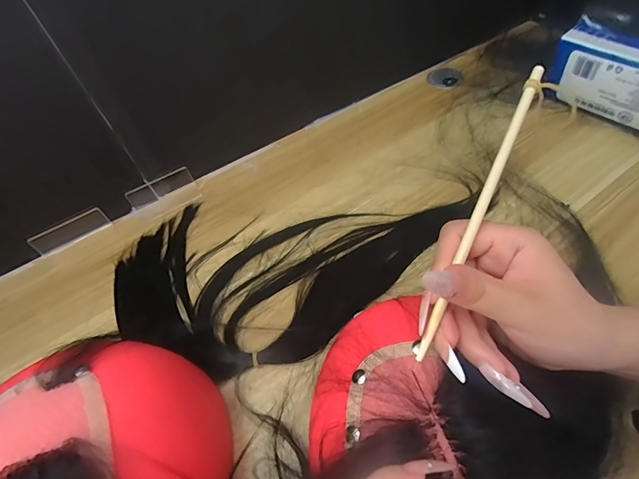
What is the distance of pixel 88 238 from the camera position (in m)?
0.498

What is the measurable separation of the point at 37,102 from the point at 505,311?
26.62 inches

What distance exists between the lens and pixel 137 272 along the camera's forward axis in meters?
0.450

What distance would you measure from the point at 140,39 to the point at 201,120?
13.9cm

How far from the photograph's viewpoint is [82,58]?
0.590m

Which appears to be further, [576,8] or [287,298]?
[576,8]

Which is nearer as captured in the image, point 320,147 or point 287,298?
point 287,298

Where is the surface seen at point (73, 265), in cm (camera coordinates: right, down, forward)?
(-28.7, 3.0, 47.2)

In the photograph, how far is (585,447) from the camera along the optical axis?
204 millimetres

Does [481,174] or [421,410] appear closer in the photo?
[421,410]

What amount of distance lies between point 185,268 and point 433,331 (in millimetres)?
329

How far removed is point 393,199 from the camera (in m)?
0.466

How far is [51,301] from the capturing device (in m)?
0.438

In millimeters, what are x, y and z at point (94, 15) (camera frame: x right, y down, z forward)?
(-326, -328, 584)

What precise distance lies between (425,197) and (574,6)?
56.5cm

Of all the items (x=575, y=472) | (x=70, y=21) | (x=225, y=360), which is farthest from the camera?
(x=70, y=21)

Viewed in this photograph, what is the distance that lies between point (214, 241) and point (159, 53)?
0.352m

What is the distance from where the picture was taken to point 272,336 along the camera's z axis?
14.38 inches

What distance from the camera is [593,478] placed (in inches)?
7.58

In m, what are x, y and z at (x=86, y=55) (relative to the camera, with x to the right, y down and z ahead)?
(-0.341, -0.272, 0.590)

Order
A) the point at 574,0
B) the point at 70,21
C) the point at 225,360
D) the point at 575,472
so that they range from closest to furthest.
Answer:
the point at 575,472, the point at 225,360, the point at 70,21, the point at 574,0

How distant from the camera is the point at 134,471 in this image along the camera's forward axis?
227mm

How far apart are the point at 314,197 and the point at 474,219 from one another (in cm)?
31.0
